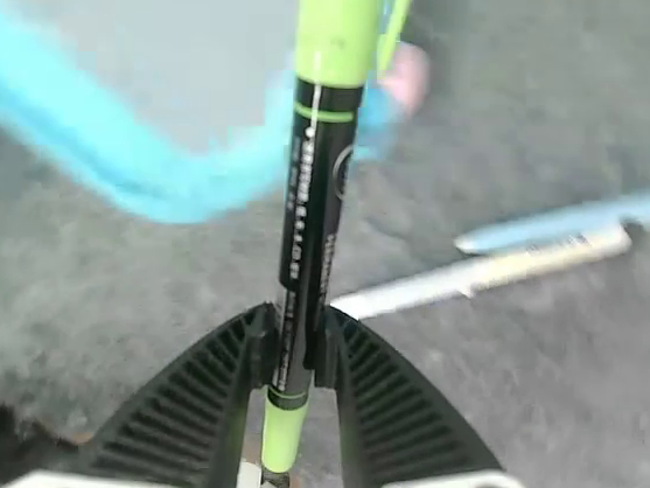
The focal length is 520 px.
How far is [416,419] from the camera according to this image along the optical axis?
94mm

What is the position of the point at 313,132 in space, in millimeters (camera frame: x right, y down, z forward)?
(-2, -20, 96)

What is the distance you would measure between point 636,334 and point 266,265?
19.1 centimetres

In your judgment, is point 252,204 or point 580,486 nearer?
point 252,204

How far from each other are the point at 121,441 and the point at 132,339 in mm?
183

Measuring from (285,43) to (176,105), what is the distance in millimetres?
54

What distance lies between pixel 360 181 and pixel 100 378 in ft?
0.526

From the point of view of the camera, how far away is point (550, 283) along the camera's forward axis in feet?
0.844

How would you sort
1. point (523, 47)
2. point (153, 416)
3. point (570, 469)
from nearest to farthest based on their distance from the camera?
point (153, 416), point (523, 47), point (570, 469)

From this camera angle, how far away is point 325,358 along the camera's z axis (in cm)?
11.9

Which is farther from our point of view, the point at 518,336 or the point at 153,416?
the point at 518,336

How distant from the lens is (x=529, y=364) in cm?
26.9

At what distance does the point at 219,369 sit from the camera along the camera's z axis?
106 mm

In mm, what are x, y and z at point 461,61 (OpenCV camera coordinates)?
(61, -81, 233)

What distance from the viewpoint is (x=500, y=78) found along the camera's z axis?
0.776 feet

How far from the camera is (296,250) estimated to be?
0.363 ft

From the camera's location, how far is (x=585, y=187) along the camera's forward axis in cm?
24.9

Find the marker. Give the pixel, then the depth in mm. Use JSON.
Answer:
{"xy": [328, 157], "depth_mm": 98}
